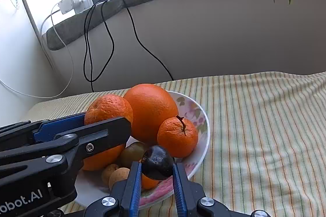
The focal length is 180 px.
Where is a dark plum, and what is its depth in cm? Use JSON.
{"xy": [157, 162], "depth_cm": 11.6}
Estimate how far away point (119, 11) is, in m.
0.373
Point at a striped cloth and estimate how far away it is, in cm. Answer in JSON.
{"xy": [285, 157], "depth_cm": 14.6}
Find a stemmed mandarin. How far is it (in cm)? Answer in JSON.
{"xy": [177, 137], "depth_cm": 14.8}
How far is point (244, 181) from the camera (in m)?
0.145
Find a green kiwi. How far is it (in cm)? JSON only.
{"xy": [134, 154], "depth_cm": 17.2}
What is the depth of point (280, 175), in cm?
13.4
